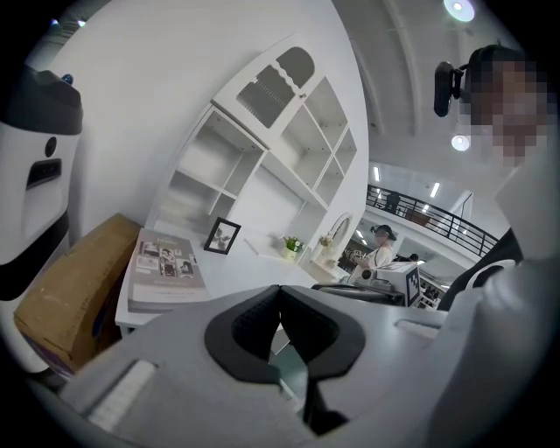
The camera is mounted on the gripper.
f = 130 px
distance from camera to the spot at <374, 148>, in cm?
I'd say 383.7 cm.
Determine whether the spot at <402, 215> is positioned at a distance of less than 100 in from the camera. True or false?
false
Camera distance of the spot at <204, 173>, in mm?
I'd say 623 mm.
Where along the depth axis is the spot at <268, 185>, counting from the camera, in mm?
About 905 mm from the camera.
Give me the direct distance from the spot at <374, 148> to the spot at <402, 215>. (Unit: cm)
Roughly 258.3 cm.
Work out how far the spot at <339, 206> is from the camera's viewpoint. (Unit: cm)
The spot at <339, 206> sits about 169.0 cm away.
